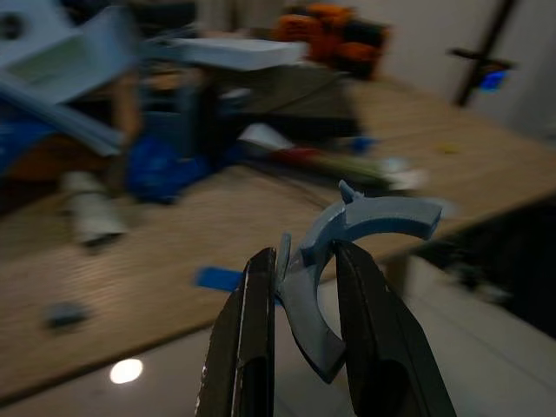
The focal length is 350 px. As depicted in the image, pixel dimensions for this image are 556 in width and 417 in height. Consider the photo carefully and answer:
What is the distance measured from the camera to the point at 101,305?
0.724ft

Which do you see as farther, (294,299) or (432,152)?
(432,152)

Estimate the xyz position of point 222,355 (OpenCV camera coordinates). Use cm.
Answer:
(-1.1, 3.0, 6.9)

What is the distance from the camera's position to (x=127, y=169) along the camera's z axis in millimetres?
281

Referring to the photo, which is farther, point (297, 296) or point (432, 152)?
point (432, 152)

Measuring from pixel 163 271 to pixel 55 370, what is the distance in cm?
8.1

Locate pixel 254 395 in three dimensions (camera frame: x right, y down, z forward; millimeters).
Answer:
(-4, 35, 65)

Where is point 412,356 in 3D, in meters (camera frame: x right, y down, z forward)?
(0.026, 0.029, 0.067)

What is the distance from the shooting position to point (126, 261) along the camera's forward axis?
0.817 ft

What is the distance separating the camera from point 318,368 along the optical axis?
3.28 inches

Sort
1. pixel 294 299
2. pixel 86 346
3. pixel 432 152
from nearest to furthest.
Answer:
pixel 294 299 < pixel 86 346 < pixel 432 152

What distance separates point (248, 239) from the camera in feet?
0.917

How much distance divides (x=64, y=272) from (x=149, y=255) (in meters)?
0.054

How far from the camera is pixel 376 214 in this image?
11.3cm

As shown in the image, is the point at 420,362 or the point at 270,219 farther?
the point at 270,219

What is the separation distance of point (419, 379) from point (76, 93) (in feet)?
1.160

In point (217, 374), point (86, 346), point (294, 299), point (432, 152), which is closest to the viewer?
point (217, 374)

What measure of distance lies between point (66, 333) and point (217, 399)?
0.186 m

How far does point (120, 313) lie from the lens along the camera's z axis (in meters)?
0.218

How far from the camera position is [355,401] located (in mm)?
75

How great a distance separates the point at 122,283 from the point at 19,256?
7.4cm

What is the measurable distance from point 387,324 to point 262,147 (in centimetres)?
27.9

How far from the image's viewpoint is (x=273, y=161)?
14.08 inches
